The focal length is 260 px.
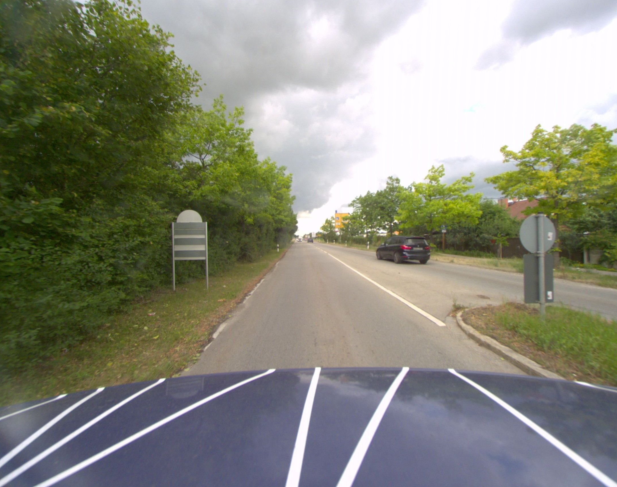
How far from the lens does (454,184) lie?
1890 centimetres

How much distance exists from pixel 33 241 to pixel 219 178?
607 cm

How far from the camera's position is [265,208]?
12.5 m

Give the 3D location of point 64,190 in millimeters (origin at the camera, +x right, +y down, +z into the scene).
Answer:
(-4136, -899, 4570)

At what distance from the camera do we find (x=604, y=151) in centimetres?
843

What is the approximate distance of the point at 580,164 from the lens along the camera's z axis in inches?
344

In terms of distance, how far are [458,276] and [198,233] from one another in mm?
10148

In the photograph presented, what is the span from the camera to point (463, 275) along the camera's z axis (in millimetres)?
11075

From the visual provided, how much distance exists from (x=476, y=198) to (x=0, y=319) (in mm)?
22501

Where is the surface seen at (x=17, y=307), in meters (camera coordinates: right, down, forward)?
(-3.16, 0.70, 2.97)

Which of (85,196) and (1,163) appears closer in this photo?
(1,163)

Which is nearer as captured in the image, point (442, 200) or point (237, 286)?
point (237, 286)

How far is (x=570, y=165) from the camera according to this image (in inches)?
381

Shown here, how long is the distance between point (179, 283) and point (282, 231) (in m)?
36.0

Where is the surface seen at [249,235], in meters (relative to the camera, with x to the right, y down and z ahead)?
(-4.53, -0.62, 20.49)

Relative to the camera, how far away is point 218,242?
12.6 m

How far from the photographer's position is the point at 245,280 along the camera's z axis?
10941mm

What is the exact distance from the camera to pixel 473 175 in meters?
18.1

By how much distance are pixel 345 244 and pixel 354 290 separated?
3921 centimetres

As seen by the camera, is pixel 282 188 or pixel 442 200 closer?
pixel 282 188

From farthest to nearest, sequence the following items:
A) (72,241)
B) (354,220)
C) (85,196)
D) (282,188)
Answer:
1. (354,220)
2. (282,188)
3. (85,196)
4. (72,241)

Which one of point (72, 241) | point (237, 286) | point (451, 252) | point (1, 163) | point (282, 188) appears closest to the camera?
point (1, 163)

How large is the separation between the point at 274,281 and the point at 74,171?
24.0 feet
